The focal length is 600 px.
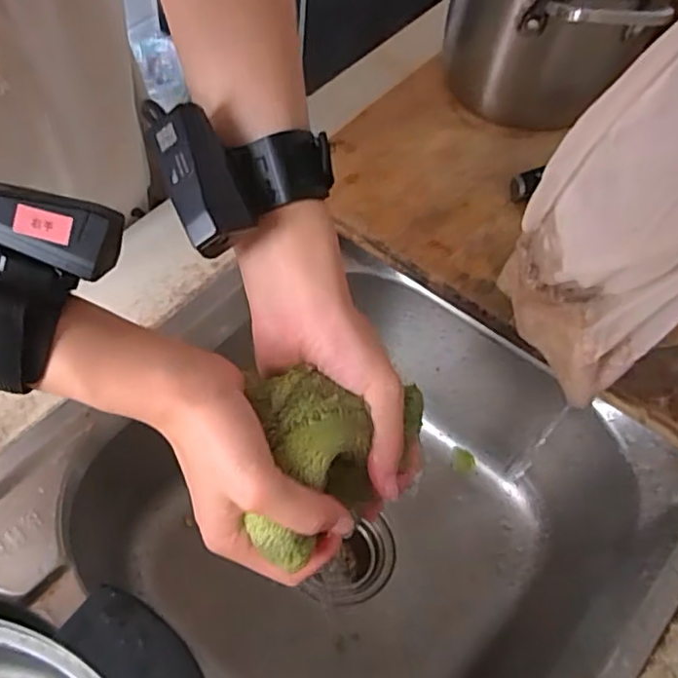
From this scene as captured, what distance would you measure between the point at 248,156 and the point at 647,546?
0.371 metres

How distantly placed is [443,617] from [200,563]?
232 millimetres

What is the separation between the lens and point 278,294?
32.7 cm

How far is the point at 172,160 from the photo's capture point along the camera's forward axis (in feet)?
0.976

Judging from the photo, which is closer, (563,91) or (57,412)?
(57,412)

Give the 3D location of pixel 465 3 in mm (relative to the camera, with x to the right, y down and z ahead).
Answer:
(106, -295, 593)

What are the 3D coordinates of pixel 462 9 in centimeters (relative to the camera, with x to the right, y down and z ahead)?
(10.5, -29.3, 59.8)

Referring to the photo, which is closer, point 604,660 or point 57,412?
point 604,660

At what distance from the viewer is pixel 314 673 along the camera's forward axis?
0.504 metres

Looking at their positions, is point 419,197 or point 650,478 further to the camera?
point 419,197

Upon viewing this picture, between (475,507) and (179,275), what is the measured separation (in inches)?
14.45

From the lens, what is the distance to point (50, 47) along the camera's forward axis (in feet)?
1.331

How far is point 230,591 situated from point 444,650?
7.87 inches

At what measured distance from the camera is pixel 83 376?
0.847 feet

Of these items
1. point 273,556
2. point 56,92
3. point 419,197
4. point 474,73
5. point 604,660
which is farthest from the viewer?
point 474,73

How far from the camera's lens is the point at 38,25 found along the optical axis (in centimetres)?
38.9

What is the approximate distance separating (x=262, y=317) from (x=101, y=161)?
25.5 cm

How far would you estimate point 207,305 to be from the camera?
0.501 meters

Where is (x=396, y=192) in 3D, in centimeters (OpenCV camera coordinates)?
(4.6, -12.5, 55.8)

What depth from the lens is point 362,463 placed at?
311 mm

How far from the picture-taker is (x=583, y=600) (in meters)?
0.448

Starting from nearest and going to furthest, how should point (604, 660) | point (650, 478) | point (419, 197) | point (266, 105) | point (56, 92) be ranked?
point (266, 105)
point (604, 660)
point (56, 92)
point (650, 478)
point (419, 197)

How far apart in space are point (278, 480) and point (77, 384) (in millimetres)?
100
